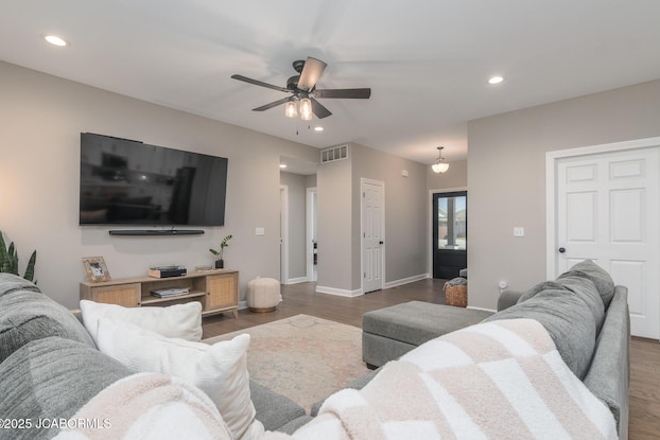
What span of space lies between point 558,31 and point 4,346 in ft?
11.2

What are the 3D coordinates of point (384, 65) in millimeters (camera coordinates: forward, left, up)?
(2927, -493, 1397)

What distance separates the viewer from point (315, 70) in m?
2.49

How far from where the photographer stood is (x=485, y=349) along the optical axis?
638 millimetres

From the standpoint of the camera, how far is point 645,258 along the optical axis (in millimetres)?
3315

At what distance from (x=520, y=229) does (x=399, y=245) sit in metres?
2.84

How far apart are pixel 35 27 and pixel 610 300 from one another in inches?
161

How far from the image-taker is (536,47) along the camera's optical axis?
2630mm

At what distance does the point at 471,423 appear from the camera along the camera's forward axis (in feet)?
1.70

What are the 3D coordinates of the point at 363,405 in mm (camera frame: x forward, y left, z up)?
(490, -50, -278)

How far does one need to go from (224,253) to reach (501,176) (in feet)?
12.4

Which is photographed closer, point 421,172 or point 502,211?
point 502,211

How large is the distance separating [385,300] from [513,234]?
2117 mm

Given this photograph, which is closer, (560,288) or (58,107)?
(560,288)

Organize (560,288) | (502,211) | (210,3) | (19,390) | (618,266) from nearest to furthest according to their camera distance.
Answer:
(19,390)
(560,288)
(210,3)
(618,266)
(502,211)

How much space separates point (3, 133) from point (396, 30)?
137 inches

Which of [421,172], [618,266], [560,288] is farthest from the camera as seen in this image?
[421,172]

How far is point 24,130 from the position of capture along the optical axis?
301cm

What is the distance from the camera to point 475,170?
4.35 m

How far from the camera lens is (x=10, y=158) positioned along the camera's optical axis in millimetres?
2934

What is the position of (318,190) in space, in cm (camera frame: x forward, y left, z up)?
(597, 20, 54)

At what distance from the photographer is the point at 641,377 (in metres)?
2.51
